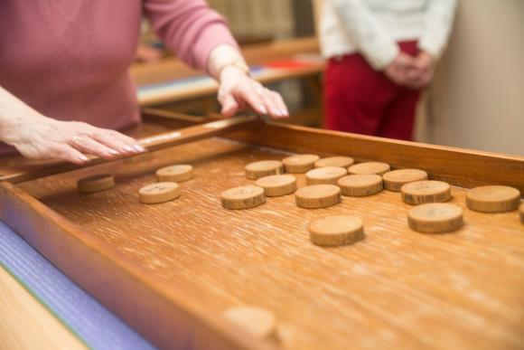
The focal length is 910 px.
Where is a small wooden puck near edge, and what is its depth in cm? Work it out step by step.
Pixel: (493, 199)
Opposite edges: (466, 199), (519, 198)
Size in pixels = sqrt((519 - 466)^2 + (199 - 198)^2) = 53 px
Actual size: about 5.2 cm
Depth = focal length * actual size / size in pixels = 910 * 5.2 / 53 = 89.3 cm
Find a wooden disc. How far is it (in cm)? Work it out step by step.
Pixel: (336, 231)
Opposite edges: (309, 232), (363, 228)
Size in pixels = sqrt((363 - 309)^2 + (232 - 228)^2) = 54 px
Actual size: about 5.2 cm
Depth = focal length * actual size / size in pixels = 910 * 5.2 / 54 = 87.6 cm
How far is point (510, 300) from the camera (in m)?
0.740
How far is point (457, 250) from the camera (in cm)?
82.5
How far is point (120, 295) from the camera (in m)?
0.777
